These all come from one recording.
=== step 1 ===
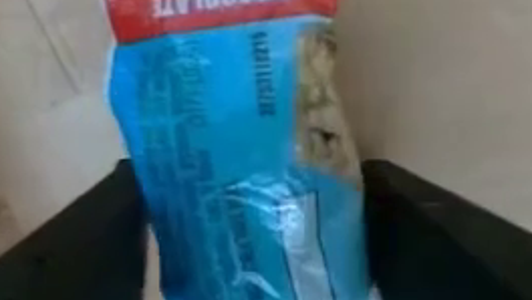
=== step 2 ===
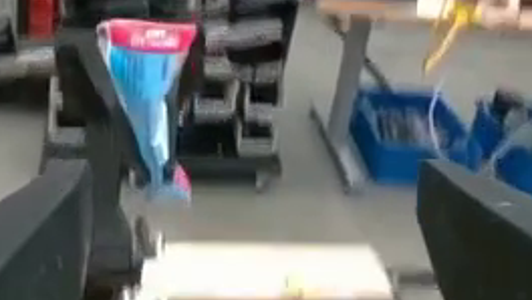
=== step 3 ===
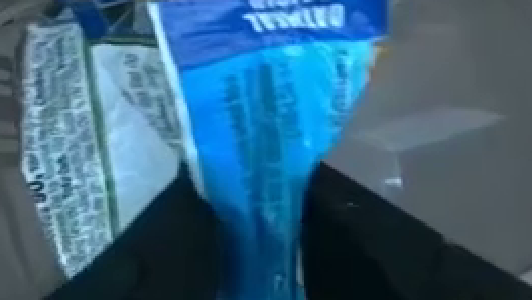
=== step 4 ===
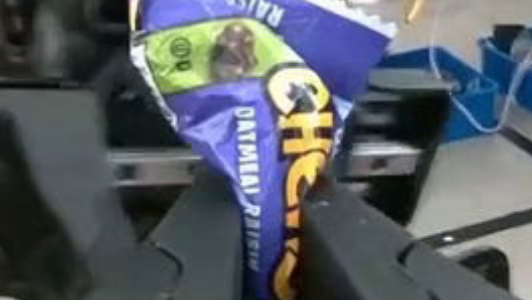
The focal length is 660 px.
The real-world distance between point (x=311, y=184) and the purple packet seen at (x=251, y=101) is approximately 1.4 centimetres.
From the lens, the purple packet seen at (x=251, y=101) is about 9.1 centimetres away.
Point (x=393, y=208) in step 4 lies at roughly 22.7 centimetres from the camera.
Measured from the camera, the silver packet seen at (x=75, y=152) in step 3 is 10.6 centimetres away.
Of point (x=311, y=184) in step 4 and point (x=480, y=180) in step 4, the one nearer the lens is point (x=311, y=184) in step 4.
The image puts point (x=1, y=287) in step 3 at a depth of 16.0 centimetres.
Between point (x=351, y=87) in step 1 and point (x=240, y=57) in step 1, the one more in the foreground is point (x=240, y=57) in step 1.
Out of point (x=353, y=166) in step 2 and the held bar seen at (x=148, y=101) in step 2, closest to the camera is the held bar seen at (x=148, y=101) in step 2.
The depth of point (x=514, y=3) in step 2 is 253.0 centimetres.
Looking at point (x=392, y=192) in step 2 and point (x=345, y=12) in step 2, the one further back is point (x=392, y=192) in step 2.
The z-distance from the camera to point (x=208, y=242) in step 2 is 221.8 centimetres.
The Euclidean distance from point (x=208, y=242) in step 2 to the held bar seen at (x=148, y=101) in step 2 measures 196.3 centimetres.
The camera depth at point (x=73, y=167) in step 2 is 9.7 centimetres.
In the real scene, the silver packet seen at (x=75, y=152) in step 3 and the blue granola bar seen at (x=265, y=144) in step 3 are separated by 3.9 centimetres, point to point.
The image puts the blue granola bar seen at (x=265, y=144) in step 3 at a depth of 8.3 centimetres.
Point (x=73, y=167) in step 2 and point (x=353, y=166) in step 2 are 270.6 centimetres apart.
